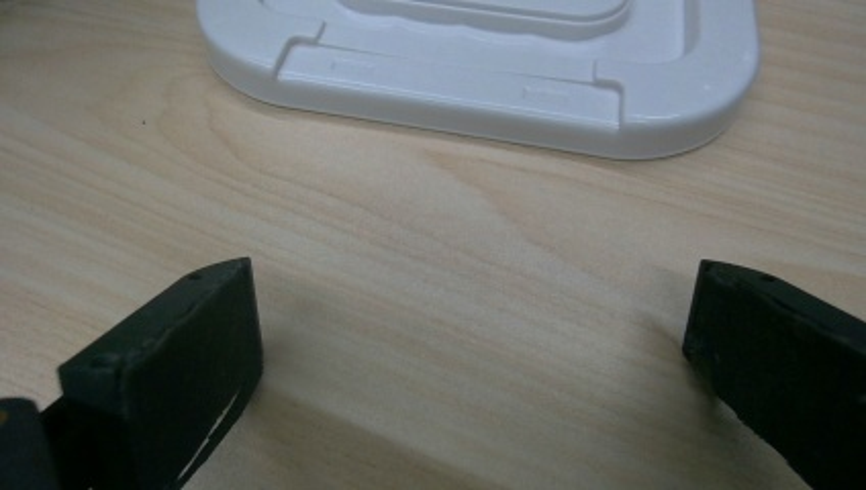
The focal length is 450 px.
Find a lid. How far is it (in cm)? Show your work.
Position in the image: (491, 62)
Edges: (223, 79), (752, 79)
Span in pixels = 752 - 223 = 529 px
Real span ≈ 14.8 cm
Distance = focal length * real span / span in pixels = 450 * 14.8 / 529 = 12.6 cm
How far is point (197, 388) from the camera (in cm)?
6.4
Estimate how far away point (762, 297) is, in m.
0.066
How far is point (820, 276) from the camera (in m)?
0.105
